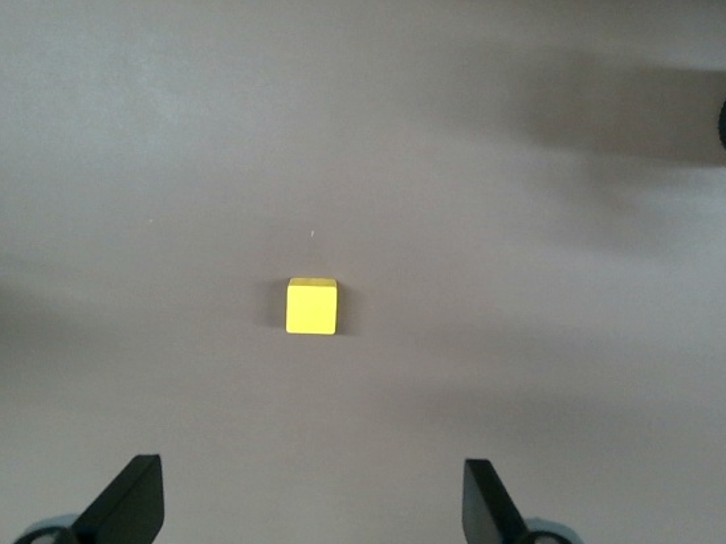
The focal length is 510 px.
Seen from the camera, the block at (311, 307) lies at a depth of 0.516 m.
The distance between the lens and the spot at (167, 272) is 0.554 m.
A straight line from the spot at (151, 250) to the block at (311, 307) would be 0.190 m long.
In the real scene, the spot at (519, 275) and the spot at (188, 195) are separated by 0.367 m, point to point.
